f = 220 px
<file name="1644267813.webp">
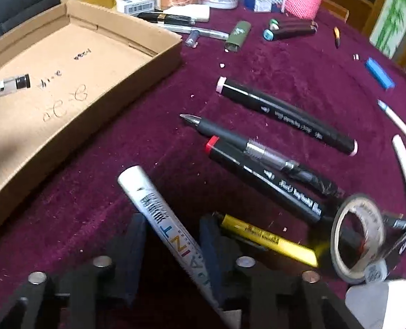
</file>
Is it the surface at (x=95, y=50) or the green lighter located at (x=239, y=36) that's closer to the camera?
The surface at (x=95, y=50).
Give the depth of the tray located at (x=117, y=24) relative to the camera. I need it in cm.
Roughly 19.4cm from the viewpoint.
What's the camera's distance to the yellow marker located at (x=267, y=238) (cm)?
I'd estimate 12.6cm.
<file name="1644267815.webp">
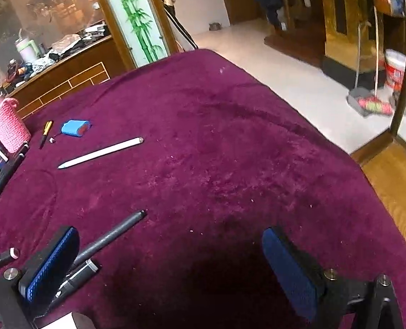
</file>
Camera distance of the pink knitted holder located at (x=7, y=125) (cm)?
Roughly 34.8cm from the viewpoint.
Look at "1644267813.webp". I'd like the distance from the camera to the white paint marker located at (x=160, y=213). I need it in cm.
About 11.6cm.
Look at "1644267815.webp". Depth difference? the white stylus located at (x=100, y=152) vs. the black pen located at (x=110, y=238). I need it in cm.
It's 10.5cm deeper.
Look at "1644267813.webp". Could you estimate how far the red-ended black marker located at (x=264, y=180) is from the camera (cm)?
It's roughly 13.9cm from the lens.
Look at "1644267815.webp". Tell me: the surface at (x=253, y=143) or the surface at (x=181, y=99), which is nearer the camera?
Going with the surface at (x=253, y=143).
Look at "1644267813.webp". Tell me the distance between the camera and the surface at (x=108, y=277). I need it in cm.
The depth is 6.8cm.
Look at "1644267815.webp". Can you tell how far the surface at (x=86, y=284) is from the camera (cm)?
I'd say 15.4cm.
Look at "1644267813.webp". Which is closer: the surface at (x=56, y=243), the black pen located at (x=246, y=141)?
Looks like the surface at (x=56, y=243).
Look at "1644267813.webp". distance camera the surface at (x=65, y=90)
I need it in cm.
16.6cm from the camera.
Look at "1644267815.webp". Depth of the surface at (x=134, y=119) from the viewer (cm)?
Maybe 34.1cm.
